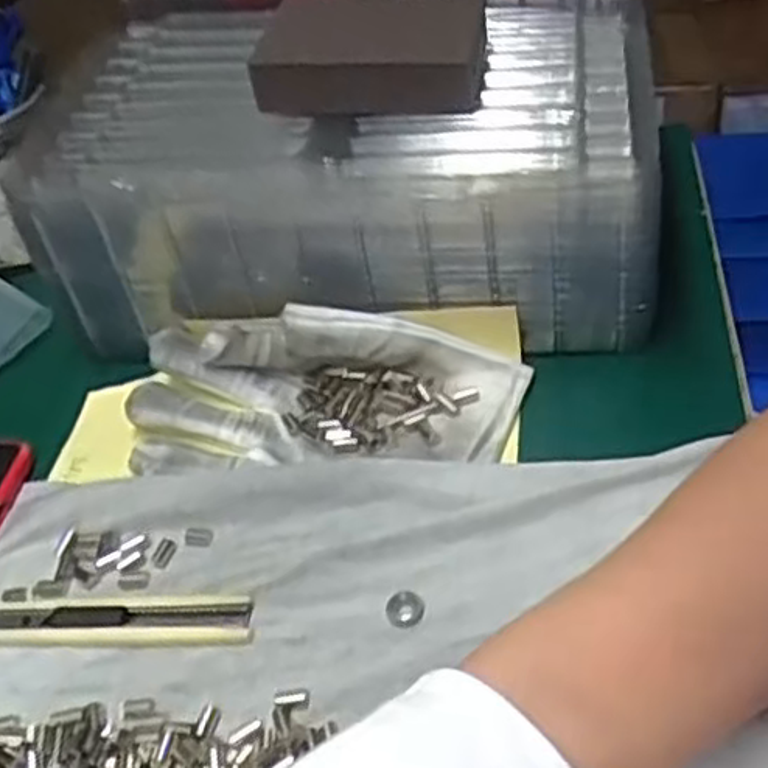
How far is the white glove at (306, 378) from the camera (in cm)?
42.9
